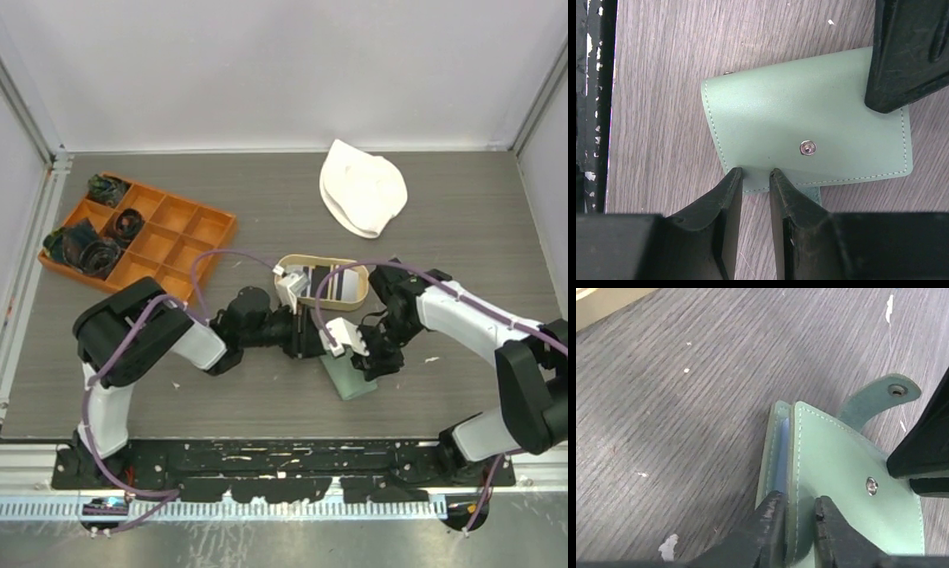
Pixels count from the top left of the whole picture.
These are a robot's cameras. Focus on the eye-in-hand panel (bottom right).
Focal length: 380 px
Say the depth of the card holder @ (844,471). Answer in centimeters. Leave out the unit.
16.4
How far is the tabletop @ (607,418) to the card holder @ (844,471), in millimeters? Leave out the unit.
95
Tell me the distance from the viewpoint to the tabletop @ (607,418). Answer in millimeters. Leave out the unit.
130
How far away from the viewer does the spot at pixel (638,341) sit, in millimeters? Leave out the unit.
143
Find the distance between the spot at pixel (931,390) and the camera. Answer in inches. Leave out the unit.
11.8
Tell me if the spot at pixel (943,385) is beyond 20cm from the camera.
No.
